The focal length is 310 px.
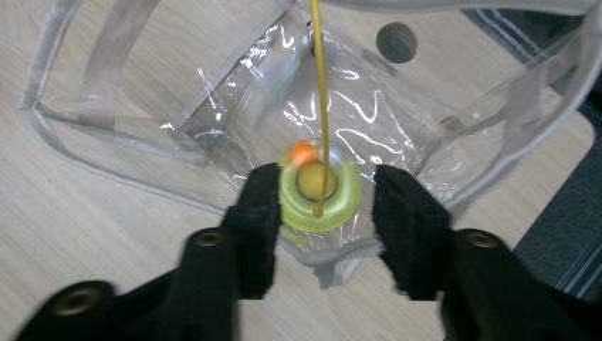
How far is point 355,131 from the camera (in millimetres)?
346

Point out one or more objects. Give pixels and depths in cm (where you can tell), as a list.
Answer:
- bag (142, 85): 33.8 cm
- yo-yo (341, 203)
- yellow string (321, 85)

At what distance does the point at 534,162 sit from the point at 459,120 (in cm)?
12.1

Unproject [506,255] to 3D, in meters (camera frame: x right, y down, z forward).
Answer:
(0.044, 0.018, 0.065)

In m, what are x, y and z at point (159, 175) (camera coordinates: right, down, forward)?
(-0.151, 0.005, 0.331)

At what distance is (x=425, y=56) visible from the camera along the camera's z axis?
0.360 m

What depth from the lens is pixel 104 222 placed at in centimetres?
32.4

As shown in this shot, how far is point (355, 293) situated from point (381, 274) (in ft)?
0.112

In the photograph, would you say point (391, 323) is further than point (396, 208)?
Yes

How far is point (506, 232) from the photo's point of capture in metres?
0.345

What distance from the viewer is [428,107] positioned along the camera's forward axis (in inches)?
13.93

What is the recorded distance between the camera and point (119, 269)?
321 mm

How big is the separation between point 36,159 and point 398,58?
41.4 centimetres

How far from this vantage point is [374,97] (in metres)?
0.351

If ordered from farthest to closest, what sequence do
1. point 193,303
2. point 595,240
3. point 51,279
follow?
point 595,240 > point 51,279 > point 193,303

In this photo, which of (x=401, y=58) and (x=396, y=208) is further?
(x=401, y=58)

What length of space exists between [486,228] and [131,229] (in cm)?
38.8

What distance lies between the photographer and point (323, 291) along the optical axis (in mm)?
328
